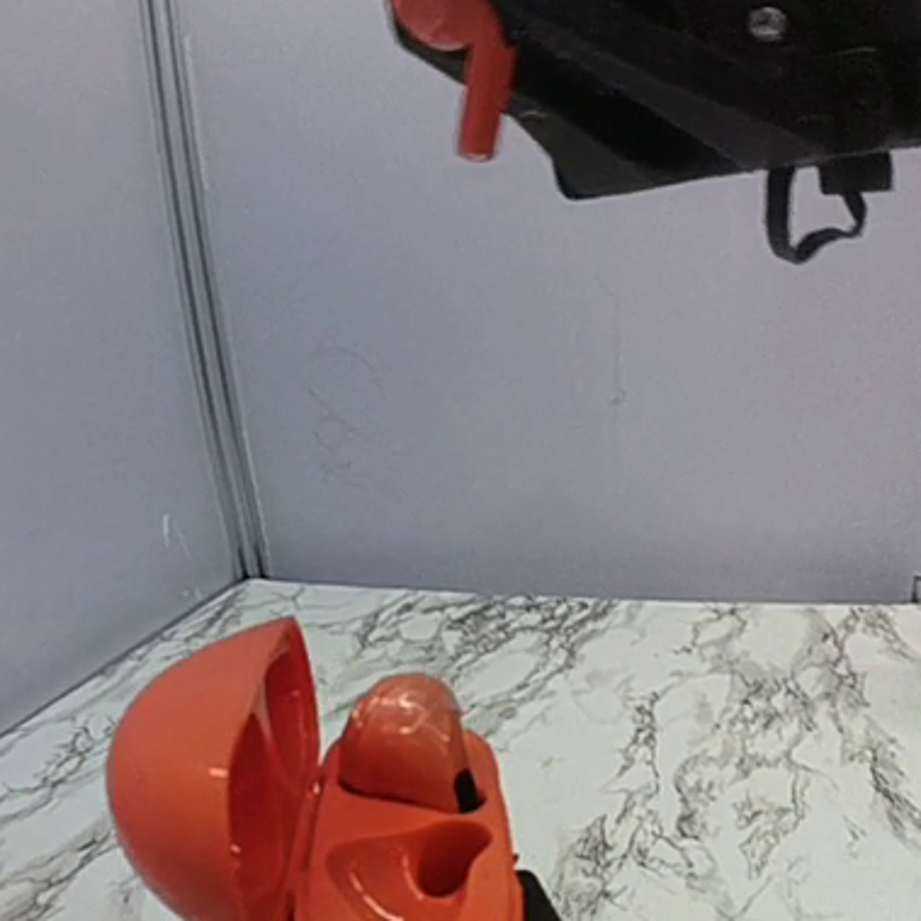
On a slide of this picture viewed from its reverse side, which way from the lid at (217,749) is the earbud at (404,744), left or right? Left
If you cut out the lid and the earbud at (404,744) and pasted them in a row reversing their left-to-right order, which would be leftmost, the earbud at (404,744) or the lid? The earbud
